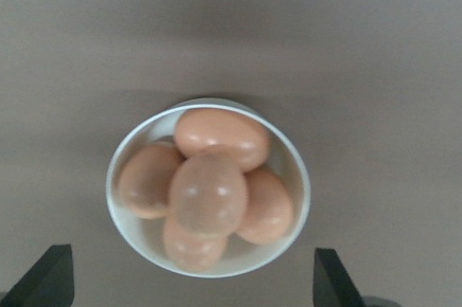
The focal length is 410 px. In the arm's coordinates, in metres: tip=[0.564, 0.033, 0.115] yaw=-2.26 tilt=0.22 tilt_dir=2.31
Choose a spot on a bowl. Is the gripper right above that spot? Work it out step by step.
Bowl: at (208, 187)
Where the gripper would land: (205, 192)
Error right in the picture ~ 0.002 m
Error up in the picture ~ 0.001 m
Picture right, in the arm's axes = (cos(yaw), sin(yaw)) = (cos(-2.26), sin(-2.26)) = (-0.636, -0.772)
Picture up, in the arm's axes = (-sin(yaw), cos(yaw)) = (0.772, -0.636)
Move = error right * picture right + error up * picture up = 0.002 * (-0.636, -0.772) + 0.001 * (0.772, -0.636) = (-0.001, -0.002) m
New position = tip + move = (0.564, 0.033) + (-0.001, -0.002) = (0.563, 0.031) m
Length of the move = sqrt((-0.001)**2 + (-0.002)**2) = 0.002 m
Lined up (within 0.02 m)? 0.002 < 0.02, so yes
